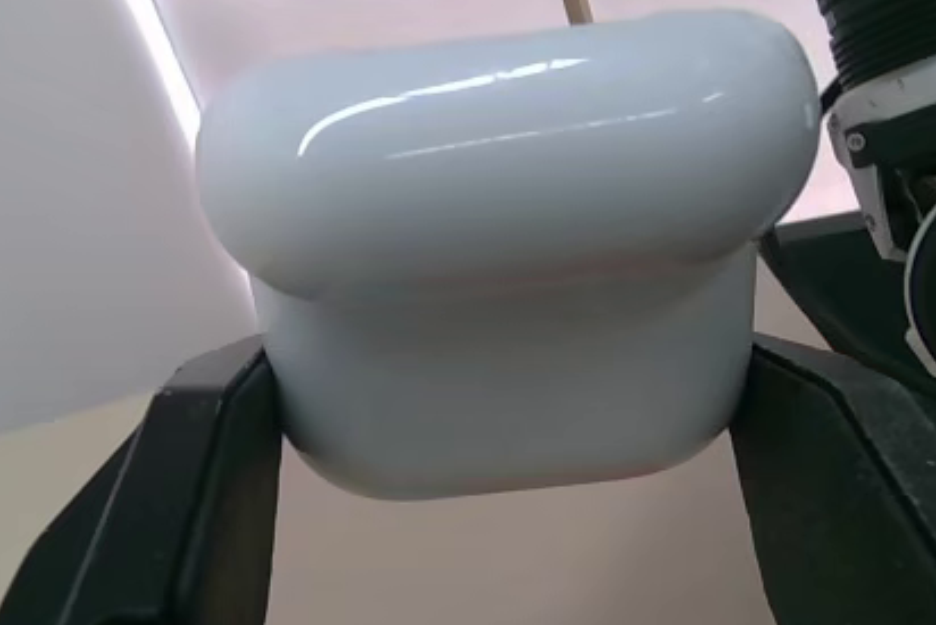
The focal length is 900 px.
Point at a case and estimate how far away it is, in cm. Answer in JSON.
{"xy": [498, 223], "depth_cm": 7.1}
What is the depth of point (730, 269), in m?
0.082
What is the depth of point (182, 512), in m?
0.066
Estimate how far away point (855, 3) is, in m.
0.235
